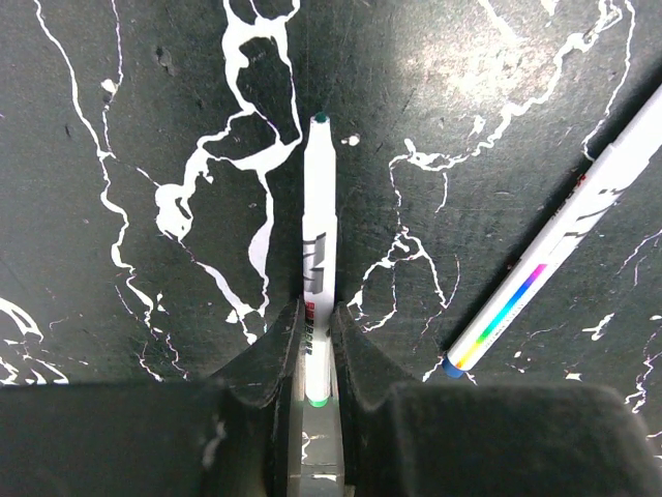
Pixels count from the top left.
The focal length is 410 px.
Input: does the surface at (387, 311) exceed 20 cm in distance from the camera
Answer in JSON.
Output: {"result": false}
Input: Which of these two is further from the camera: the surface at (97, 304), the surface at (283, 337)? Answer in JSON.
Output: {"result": "surface at (97, 304)"}
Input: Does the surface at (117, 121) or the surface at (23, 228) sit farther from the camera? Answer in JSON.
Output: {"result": "surface at (23, 228)"}
